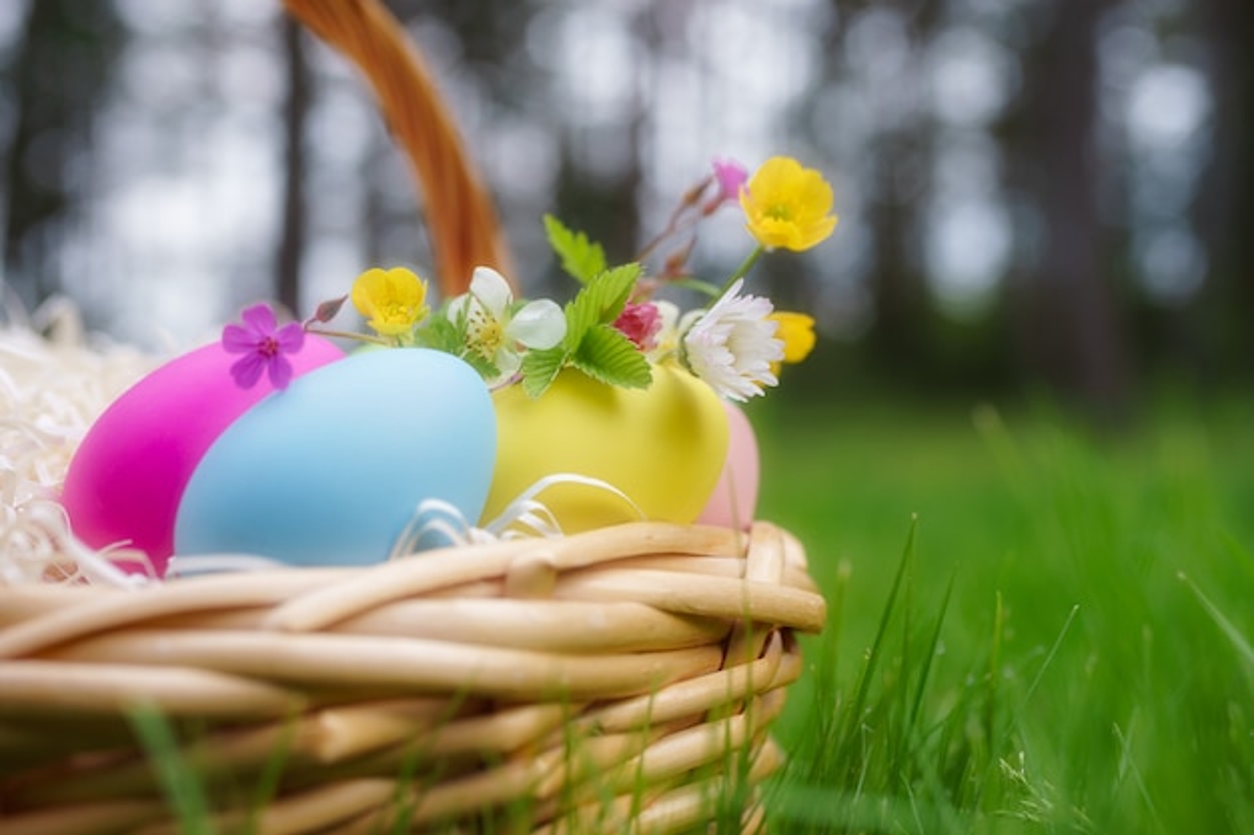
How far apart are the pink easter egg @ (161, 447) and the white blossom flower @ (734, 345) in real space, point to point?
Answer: 10.9 cm
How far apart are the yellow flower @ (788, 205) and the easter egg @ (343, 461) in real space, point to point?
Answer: 9.9 cm
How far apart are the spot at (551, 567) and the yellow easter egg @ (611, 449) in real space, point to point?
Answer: 5.2 cm
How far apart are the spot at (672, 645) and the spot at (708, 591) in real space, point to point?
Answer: 1.1 cm
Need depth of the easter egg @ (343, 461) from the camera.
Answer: 31.5 cm
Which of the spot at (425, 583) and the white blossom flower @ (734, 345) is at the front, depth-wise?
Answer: the spot at (425, 583)
